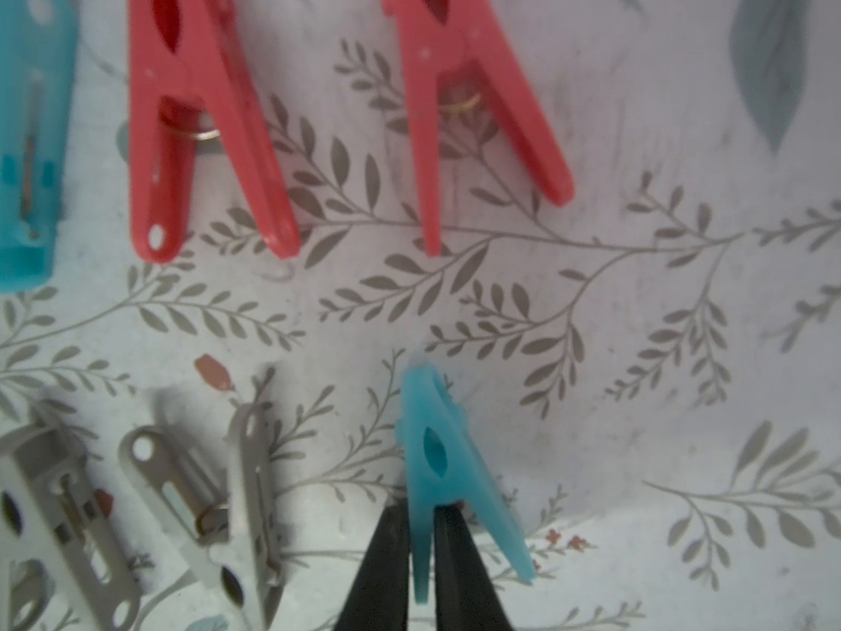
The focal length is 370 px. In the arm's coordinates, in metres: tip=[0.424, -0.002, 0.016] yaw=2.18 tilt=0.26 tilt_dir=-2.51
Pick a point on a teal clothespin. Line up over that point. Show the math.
Teal clothespin: at (434, 455)
Where the gripper would land: (422, 530)
Offset right in the image ≈ 0.002 m
Offset up in the image ≈ 0.024 m
Image right, in the arm's axes = (cos(yaw), sin(yaw)) = (cos(2.18), sin(2.18)) = (-0.572, 0.820)
Image up, in the arm's axes = (-sin(yaw), cos(yaw)) = (-0.820, -0.572)
Move = offset right · image right + offset up · image up = 0.002 · (-0.572, 0.820) + 0.024 · (-0.820, -0.572) = (-0.021, -0.012) m
Goal = tip + move = (0.424, -0.002) + (-0.021, -0.012) = (0.403, -0.014) m
Length of the move = √((-0.021)² + (-0.012)²) = 0.024 m
Lined up before the move (within 0.02 m)? 0.024 ≥ 0.02, so no
